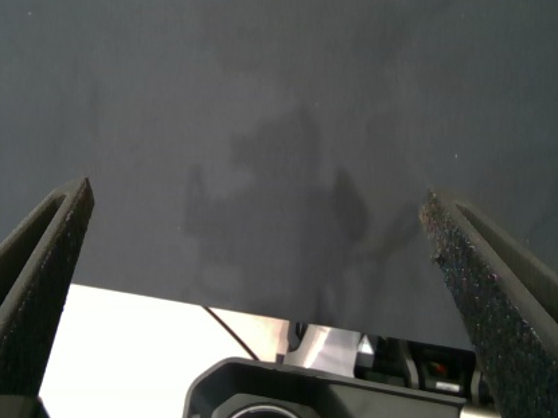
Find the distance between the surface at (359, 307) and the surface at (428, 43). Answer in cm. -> 19.0 centimeters
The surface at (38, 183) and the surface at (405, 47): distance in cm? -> 28.4 centimeters
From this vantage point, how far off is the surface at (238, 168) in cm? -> 31.7 centimeters
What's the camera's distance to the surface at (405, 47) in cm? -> 29.9 centimeters
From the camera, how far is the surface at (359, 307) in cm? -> 33.8 centimeters
